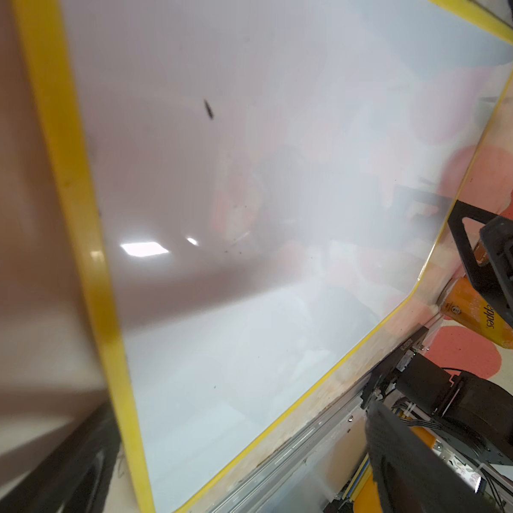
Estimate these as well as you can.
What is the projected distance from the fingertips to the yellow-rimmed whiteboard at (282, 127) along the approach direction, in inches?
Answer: 1.1
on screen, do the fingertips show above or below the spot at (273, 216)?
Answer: Below.
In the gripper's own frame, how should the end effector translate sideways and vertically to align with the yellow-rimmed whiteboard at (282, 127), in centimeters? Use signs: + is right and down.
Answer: (1.1, -8.1)
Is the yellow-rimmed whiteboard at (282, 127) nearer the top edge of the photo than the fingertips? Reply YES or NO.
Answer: YES.
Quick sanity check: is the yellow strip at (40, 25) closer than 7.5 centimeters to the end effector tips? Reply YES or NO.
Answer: NO.
